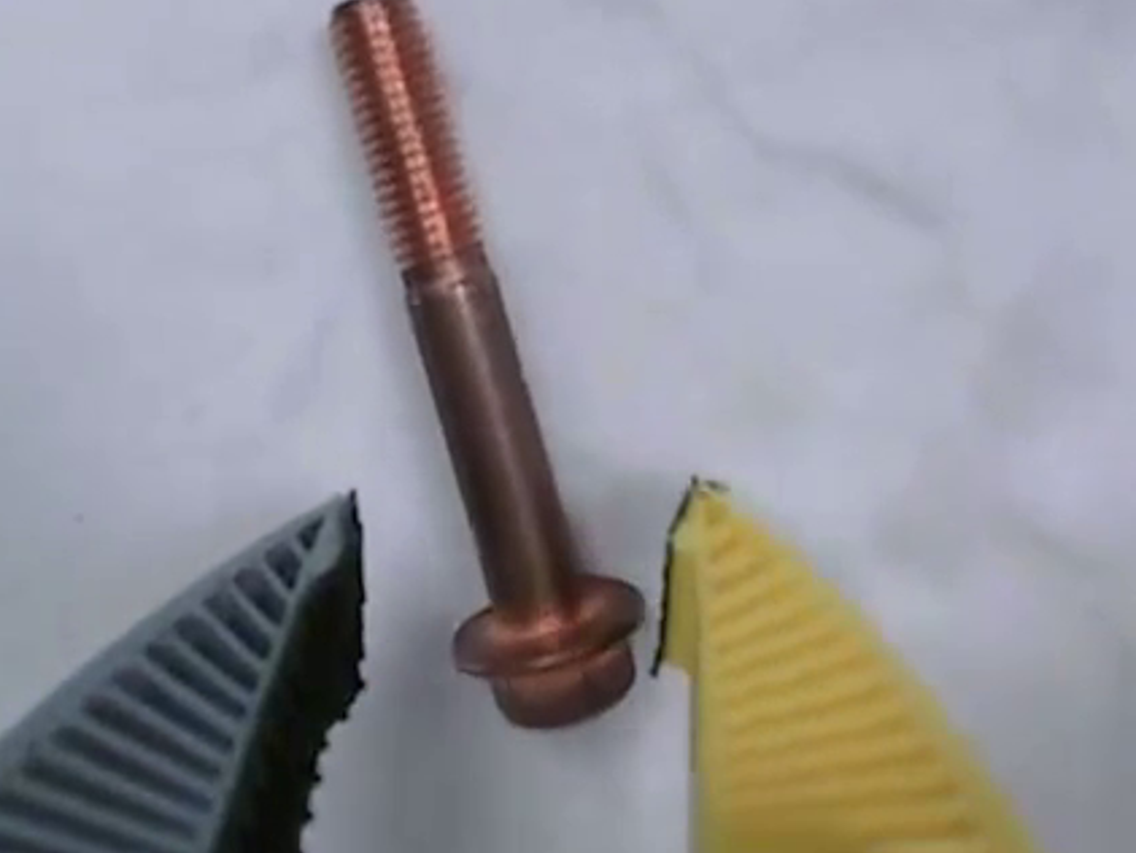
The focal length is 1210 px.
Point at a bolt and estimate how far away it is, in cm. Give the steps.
Pixel: (468, 368)
Edge pixels: (431, 48), (568, 725)
Size in the image = sqrt((568 - 431)^2 + (725 - 48)^2) = 691 px
Physical size ≈ 7.2 cm
Distance from the camera = focal length * physical size / size in the image = 1210 * 7.2 / 691 = 12.6 cm
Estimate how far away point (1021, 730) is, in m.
0.133
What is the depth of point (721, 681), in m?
0.097
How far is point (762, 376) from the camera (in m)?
0.131
